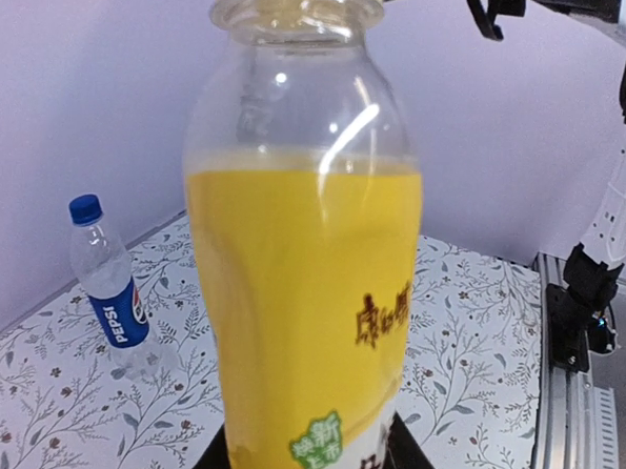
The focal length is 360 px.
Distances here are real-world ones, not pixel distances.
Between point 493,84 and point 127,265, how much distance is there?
639 millimetres

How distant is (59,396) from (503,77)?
2.763ft

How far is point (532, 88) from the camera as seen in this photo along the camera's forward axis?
0.524 metres

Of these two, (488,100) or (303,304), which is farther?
(488,100)

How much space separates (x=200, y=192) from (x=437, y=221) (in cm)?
74.8

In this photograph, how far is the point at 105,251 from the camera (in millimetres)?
300

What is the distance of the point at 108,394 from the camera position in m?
0.359

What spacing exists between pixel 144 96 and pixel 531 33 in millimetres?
704

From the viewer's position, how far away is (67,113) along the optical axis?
1.465 feet

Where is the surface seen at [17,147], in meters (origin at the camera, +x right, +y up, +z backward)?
(-0.428, 0.123, -0.387)

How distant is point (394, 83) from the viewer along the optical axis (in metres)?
0.640

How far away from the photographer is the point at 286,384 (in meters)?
0.046

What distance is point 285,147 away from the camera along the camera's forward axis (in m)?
0.046

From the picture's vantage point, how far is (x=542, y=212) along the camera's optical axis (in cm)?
62.6

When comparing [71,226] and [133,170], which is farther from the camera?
[133,170]

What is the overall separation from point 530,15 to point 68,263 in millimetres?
913

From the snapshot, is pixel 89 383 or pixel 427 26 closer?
pixel 89 383

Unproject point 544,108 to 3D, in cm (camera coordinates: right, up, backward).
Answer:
(42.1, 22.7, -53.2)

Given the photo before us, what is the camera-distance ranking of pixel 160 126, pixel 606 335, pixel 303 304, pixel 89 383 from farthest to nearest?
pixel 160 126 → pixel 606 335 → pixel 89 383 → pixel 303 304

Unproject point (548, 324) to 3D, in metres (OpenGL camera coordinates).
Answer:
(0.379, -0.146, -0.481)

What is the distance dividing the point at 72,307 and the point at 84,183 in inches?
8.14

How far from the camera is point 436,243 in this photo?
0.678 meters

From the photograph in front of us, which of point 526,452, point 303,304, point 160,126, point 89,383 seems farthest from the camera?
point 160,126
